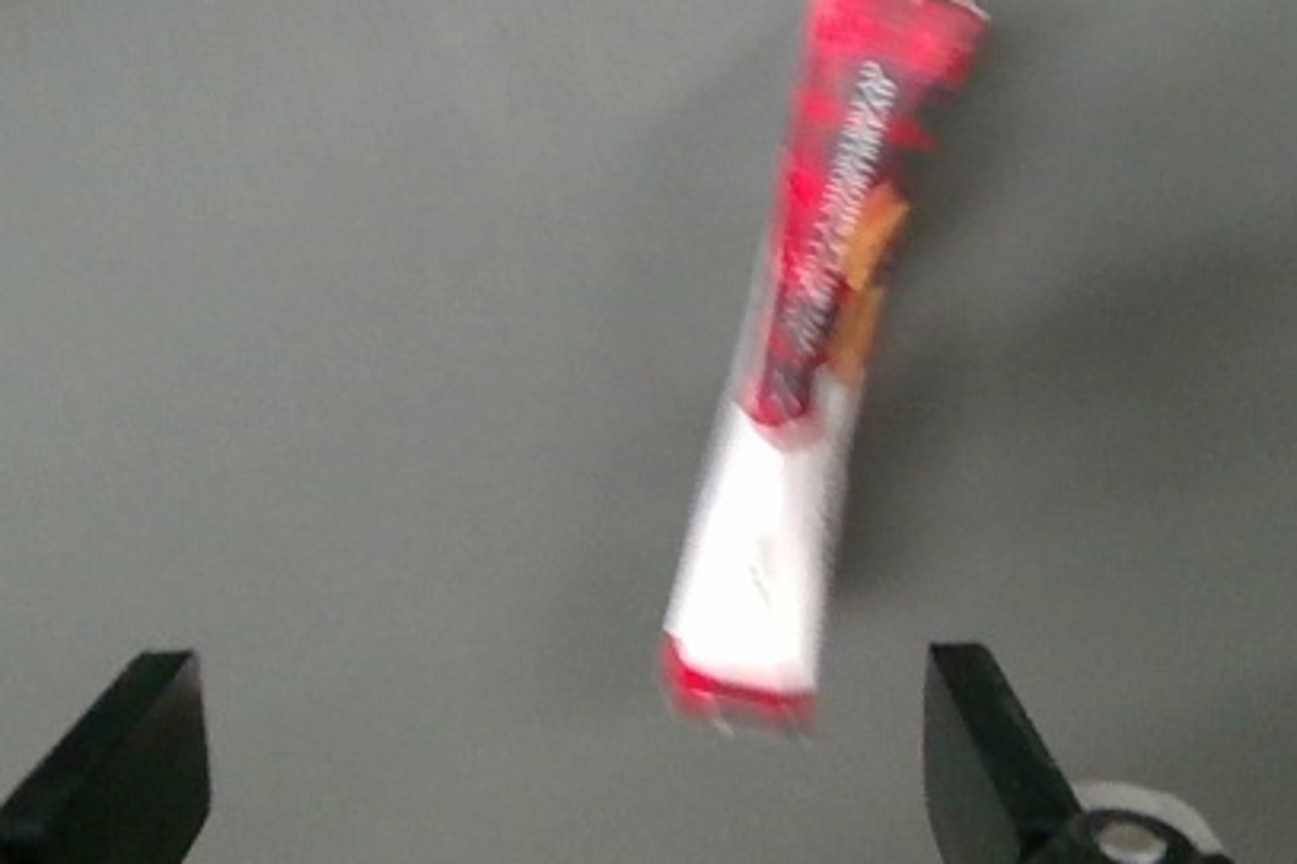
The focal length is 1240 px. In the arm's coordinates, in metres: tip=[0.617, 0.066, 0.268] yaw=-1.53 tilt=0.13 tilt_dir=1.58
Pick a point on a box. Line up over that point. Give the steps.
Box: pixel (826, 317)
Going straight down, the gripper lands at: (708, 289)
Offset right in the picture ~ 0.038 m
Offset up in the picture ~ 0.010 m, after correcting for the viewing angle (in raw pixels, the point is below the landing spot)
Picture right, in the arm's axes = (cos(yaw), sin(yaw)) = (cos(-1.53), sin(-1.53)) = (0.041, -0.999)
Picture up, in the arm's axes = (-sin(yaw), cos(yaw)) = (0.999, 0.041)
Move = offset right * picture right + offset up * picture up = 0.038 * (0.041, -0.999) + 0.010 * (0.999, 0.041) = (0.012, -0.038) m
Target = tip + move = (0.617, 0.066) + (0.012, -0.038) = (0.629, 0.028) m
Length of the move = sqrt(0.012**2 + (-0.038)**2) = 0.040 m
Lined up to begin with (within 0.02 m)? 0.040 >= 0.02, so no
